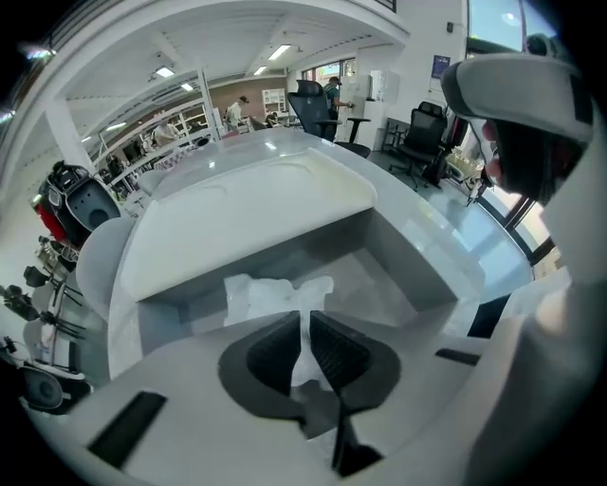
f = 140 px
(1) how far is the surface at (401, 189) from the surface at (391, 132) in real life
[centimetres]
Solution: The surface at (391, 132) and the surface at (401, 189) sit about 314.5 cm from each other.
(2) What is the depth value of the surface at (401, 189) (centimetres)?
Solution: Relative to the camera, the surface at (401, 189) sits at a depth of 27.7 cm.
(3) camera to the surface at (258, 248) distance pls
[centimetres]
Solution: The surface at (258, 248) sits 10.9 cm from the camera.
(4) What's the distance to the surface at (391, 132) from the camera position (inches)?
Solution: From the lens, the surface at (391, 132) is about 83.7 in away.
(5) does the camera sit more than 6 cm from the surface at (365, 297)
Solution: Yes.
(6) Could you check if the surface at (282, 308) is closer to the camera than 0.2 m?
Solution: Yes.
